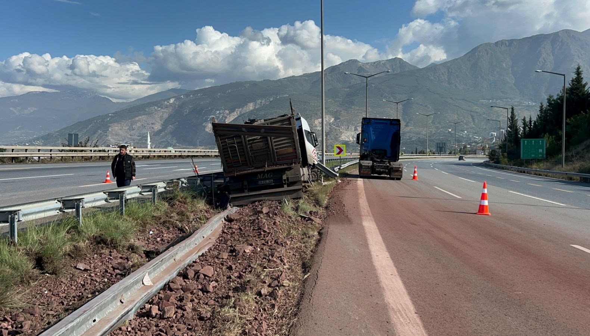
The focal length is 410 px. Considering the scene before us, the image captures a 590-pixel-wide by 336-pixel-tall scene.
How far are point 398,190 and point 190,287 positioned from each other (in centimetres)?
1437

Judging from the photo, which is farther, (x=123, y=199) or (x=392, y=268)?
(x=123, y=199)

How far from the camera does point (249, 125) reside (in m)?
11.1

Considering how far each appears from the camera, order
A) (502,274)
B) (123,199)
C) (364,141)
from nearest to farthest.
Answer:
1. (502,274)
2. (123,199)
3. (364,141)

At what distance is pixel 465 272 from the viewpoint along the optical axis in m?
5.97

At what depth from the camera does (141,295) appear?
421 cm

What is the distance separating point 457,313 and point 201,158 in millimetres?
46245

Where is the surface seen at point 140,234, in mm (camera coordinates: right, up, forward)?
(-2723, -1171, 7277)

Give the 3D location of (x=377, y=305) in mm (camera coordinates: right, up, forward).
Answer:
(933, -1549, 4664)

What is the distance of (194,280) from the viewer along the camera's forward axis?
510cm

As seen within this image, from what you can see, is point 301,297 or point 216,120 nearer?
point 301,297

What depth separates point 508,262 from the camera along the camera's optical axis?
655 centimetres

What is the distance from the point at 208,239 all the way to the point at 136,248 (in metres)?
1.22

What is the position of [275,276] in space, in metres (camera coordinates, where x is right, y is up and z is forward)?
(-0.26, -1.44, 5.48)

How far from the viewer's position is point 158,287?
456 centimetres

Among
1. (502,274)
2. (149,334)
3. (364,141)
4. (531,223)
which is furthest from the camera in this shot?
(364,141)

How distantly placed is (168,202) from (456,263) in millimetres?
6641

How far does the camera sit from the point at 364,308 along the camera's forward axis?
4.58 metres

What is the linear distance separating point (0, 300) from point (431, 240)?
6875mm

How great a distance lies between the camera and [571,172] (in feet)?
99.3

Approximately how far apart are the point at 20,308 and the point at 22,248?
1451 mm

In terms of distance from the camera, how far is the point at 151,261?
5.01 m

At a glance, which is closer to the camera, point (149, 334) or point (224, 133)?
point (149, 334)
